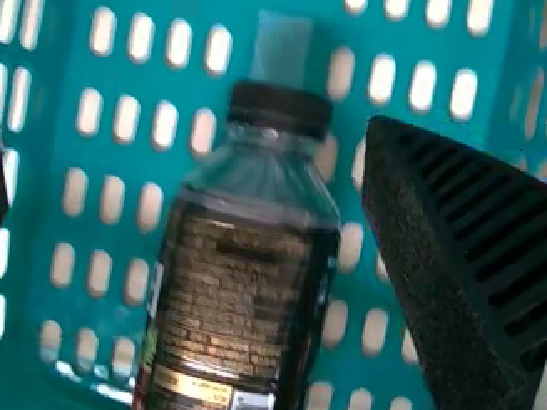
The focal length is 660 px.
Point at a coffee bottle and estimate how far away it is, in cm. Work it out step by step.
Pixel: (236, 335)
Edge pixels: (150, 293), (320, 329)
Size in the image = √((320 − 150)² + (329 − 293)²) = 174 px
True size ≈ 6.4 cm
Depth = focal length × true size / size in the image = 660 × 6.4 / 174 = 24.3 cm
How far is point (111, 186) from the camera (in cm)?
30.4
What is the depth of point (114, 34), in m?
0.300
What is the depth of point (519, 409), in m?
0.072
